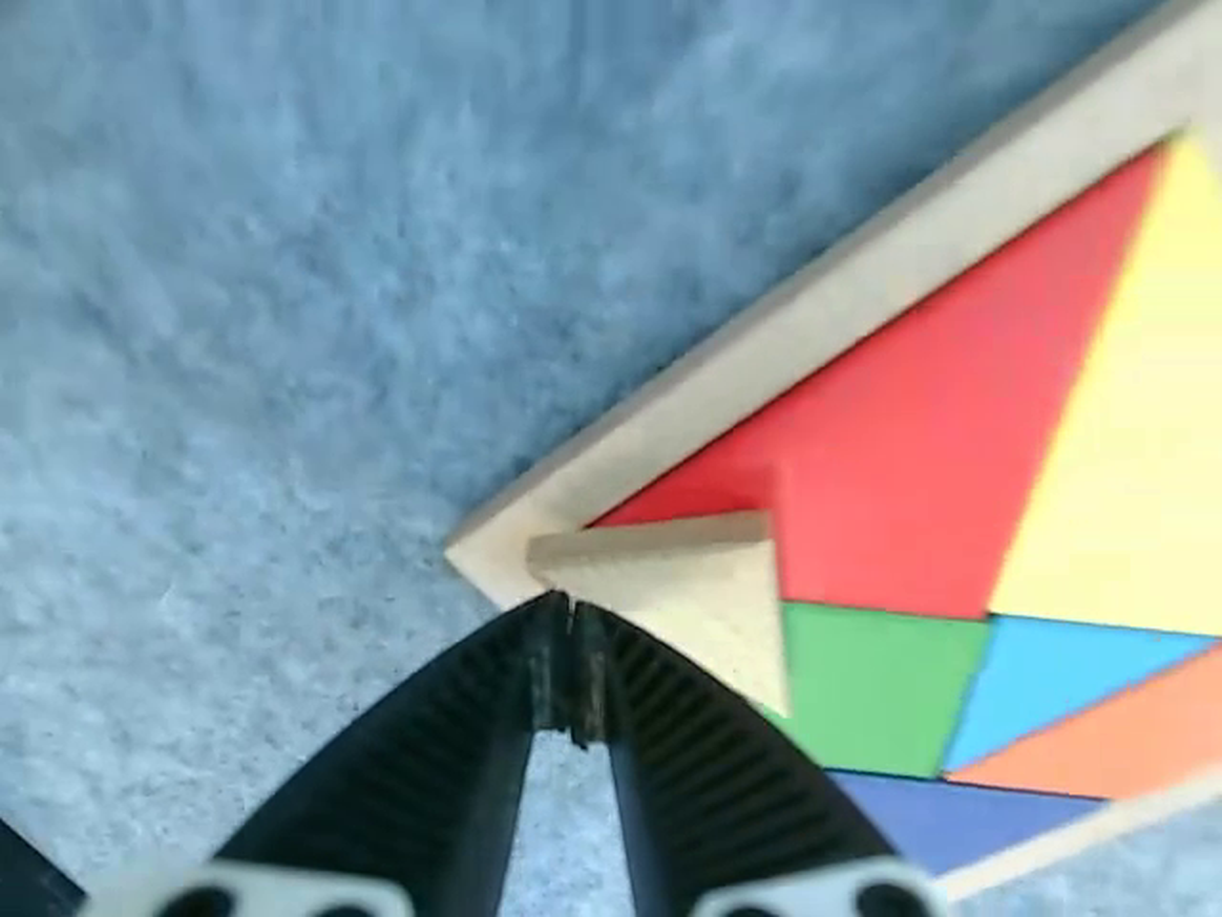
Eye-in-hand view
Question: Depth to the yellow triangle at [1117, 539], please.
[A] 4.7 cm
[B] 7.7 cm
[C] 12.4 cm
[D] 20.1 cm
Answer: C

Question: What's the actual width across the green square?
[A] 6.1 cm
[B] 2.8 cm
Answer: B

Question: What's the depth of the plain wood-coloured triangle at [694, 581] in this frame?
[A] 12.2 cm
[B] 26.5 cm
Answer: A

